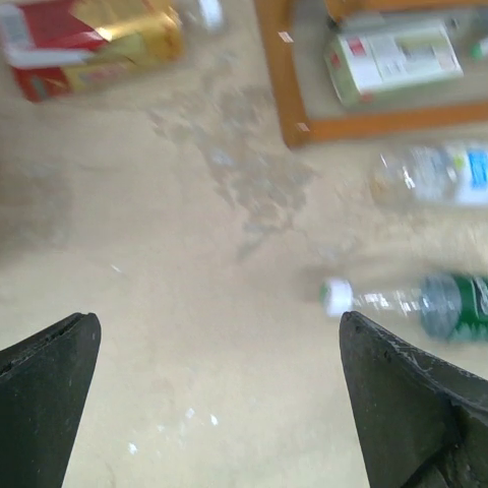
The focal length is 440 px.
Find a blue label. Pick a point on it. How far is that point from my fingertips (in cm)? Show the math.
Where the fingertips would meet: pixel (218, 319), depth ≈ 14.8 cm
Blue label: pixel (477, 157), depth ≈ 39.1 cm
Ahead = object depth - fingertip depth = 39.1 - 14.8 = 24.3 cm
Right of the fingertips ≈ 22.1 cm
Down from the fingertips ≈ -10.6 cm
Total distance = √(ahead² + right² + down²) = √(24.3² + 22.1² + (-10.6)²) = 34.5 cm
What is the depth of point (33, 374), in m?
0.099
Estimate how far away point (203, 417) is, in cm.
38.0
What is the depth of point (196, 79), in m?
0.416
